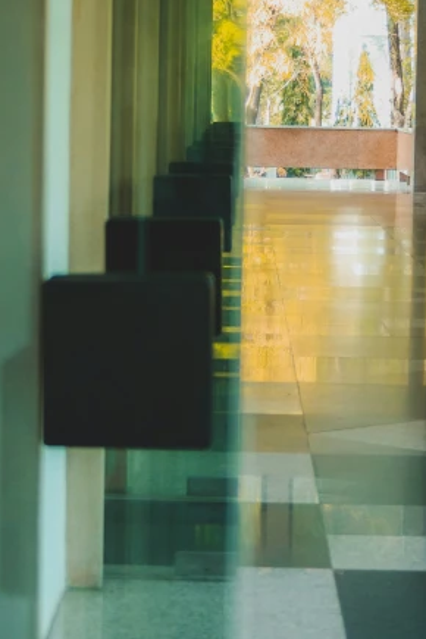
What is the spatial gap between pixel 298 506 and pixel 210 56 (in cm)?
272

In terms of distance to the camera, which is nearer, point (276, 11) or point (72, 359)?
point (72, 359)

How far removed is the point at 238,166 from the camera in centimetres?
246

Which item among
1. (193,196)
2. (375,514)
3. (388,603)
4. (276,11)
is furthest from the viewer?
(276,11)

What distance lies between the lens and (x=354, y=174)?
27511mm

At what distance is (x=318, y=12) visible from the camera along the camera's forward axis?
2968 cm

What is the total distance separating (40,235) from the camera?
1362mm

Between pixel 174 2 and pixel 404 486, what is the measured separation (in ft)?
10.7

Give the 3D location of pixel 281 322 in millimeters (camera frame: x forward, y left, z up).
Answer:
(8821, -393, -17)

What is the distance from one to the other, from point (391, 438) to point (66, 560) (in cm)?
442

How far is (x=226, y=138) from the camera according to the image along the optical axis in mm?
2356

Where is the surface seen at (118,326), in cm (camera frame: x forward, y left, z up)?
(153, 9, -1)

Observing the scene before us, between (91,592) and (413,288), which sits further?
(413,288)

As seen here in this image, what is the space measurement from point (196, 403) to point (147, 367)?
0.24 ft

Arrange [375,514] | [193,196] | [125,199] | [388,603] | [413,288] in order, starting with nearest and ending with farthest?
[125,199] < [193,196] < [388,603] < [375,514] < [413,288]

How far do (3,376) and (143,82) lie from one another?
0.60 meters

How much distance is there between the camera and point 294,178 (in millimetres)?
27414

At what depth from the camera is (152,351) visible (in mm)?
1579

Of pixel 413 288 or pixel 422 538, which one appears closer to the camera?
pixel 422 538

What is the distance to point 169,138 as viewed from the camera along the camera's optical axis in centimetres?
201

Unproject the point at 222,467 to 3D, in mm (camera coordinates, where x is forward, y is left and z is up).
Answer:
(2165, -13, -208)

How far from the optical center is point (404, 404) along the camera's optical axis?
6.53 metres

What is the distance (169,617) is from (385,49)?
30215 millimetres
